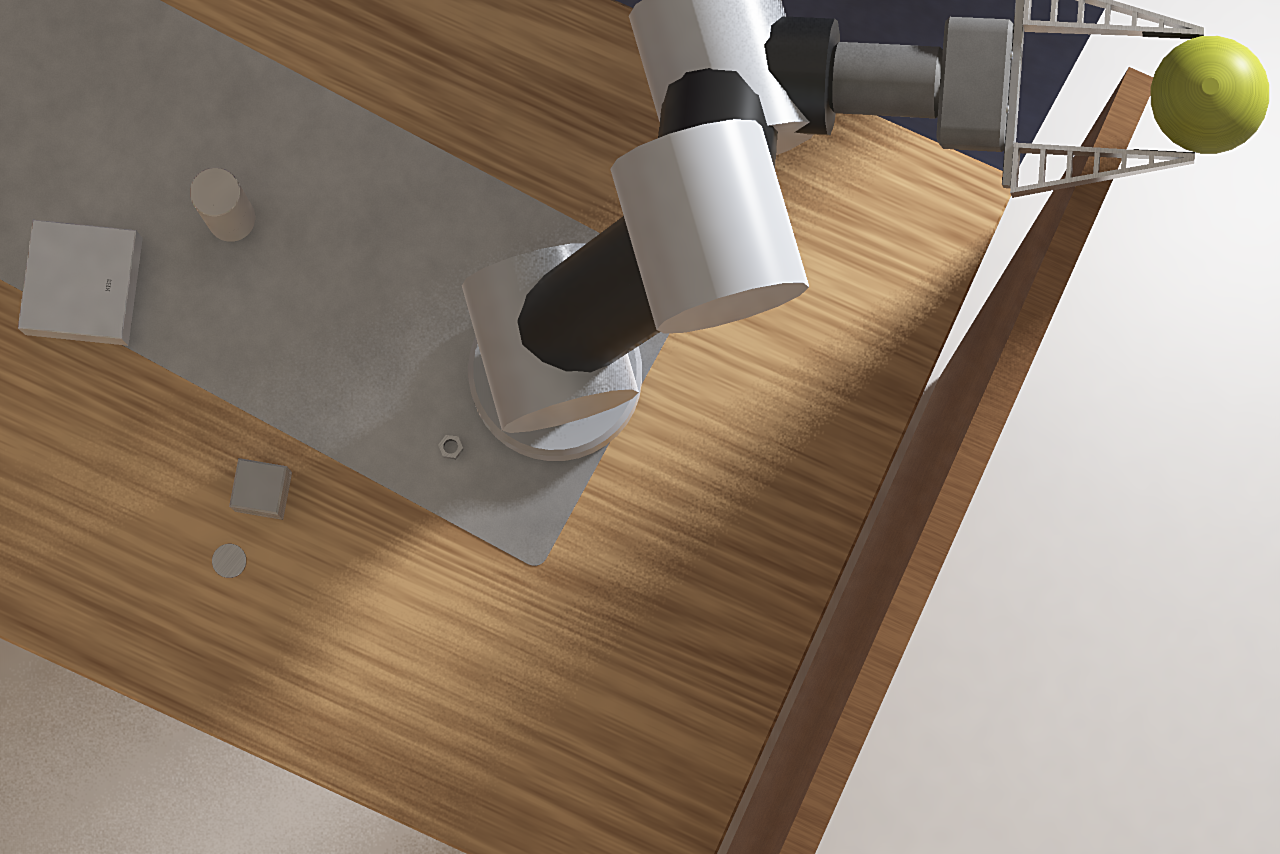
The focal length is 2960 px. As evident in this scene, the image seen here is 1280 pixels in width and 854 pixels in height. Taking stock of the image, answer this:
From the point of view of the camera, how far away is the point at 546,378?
198.0 centimetres

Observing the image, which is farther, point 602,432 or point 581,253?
point 602,432

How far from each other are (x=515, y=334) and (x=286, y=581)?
0.304 metres

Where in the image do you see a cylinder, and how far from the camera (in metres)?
[222, 204], 2.118 metres

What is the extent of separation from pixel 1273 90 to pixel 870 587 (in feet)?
3.479

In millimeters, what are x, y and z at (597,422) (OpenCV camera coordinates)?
(-31, -3, 2148)

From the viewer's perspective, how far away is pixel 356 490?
2177 mm

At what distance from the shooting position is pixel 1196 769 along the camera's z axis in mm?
3026

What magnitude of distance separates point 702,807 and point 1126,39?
1298 millimetres

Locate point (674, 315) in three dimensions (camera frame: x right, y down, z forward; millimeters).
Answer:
(21, -67, 1781)

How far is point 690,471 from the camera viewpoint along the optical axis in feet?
7.149

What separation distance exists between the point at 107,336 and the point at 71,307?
3.4 cm

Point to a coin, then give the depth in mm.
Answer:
(229, 560), 2167 mm

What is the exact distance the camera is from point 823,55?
6.062 ft

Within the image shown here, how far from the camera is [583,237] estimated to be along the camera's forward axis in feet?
7.231

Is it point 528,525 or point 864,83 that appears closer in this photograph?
point 864,83

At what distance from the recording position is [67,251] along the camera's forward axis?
2172 millimetres

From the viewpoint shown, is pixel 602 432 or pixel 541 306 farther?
pixel 602 432

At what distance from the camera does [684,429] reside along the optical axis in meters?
2.184
